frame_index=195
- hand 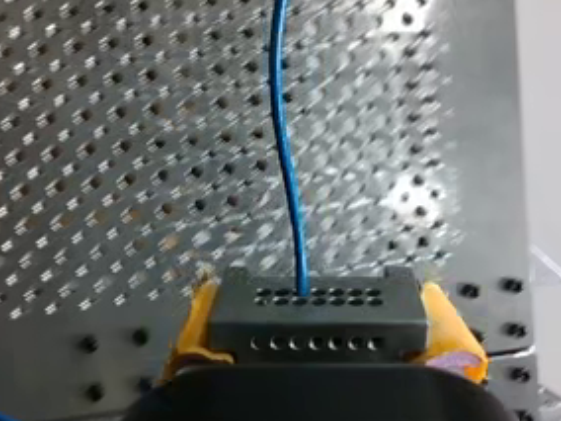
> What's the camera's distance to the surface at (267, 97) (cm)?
36.6
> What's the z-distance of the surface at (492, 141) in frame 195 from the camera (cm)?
37.9
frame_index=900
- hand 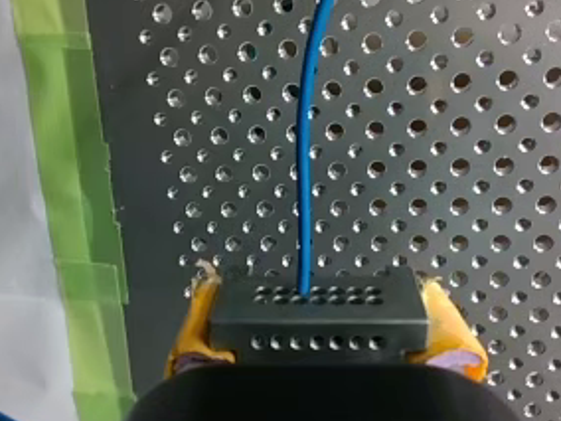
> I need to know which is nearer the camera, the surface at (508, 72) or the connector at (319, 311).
connector at (319, 311)
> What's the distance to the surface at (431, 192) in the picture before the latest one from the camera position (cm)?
37.8
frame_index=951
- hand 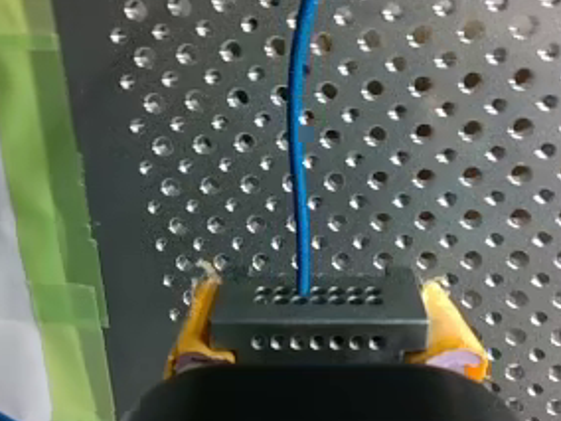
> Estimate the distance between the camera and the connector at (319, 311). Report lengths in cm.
11.1
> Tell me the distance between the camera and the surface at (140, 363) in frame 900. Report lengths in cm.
36.9
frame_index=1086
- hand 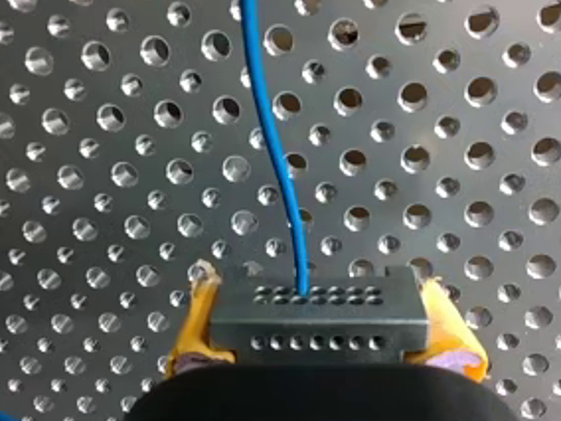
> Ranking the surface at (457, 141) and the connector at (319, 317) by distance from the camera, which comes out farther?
surface at (457, 141)
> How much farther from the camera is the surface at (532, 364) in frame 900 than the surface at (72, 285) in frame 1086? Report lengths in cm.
8.1
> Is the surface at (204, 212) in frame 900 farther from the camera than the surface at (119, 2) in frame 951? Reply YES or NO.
YES
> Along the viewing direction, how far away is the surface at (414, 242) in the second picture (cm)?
30.7
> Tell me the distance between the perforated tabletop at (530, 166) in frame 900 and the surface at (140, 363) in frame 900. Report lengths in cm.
25.1
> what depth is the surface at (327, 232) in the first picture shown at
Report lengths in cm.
37.4
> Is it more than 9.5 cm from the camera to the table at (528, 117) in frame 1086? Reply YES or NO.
YES
